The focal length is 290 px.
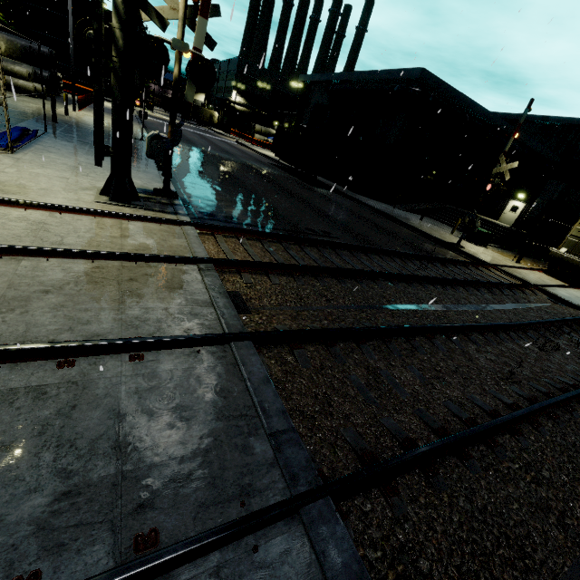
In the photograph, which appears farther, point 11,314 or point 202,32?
point 202,32

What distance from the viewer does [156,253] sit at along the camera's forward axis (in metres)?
5.59

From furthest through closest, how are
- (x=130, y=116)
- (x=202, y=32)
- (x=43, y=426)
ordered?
1. (x=202, y=32)
2. (x=130, y=116)
3. (x=43, y=426)

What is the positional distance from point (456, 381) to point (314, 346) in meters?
2.58

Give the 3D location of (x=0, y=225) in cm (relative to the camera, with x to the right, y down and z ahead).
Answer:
(-485, -109, 486)

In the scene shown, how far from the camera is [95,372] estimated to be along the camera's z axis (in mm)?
2953

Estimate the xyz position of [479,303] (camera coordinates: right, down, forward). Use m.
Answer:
(6.33, 0.44, 9.67)

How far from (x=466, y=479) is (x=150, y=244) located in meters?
6.24

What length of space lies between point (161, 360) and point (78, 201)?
557 cm

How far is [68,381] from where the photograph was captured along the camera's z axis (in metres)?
2.79

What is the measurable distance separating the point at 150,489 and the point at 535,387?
666 centimetres

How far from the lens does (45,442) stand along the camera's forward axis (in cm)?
229

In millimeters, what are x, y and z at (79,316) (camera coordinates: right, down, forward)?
(-2590, 329, 3564)

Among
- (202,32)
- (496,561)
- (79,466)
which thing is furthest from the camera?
(202,32)

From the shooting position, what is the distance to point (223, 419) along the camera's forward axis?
9.56ft

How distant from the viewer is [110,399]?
275 cm

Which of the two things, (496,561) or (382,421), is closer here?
(496,561)

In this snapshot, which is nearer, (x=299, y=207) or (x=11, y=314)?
(x=11, y=314)

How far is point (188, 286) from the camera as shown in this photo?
4871mm

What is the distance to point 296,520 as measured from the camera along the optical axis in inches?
91.2

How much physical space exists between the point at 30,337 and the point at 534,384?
26.5ft

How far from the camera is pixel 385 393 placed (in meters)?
4.14

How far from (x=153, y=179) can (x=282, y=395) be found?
9.88 meters
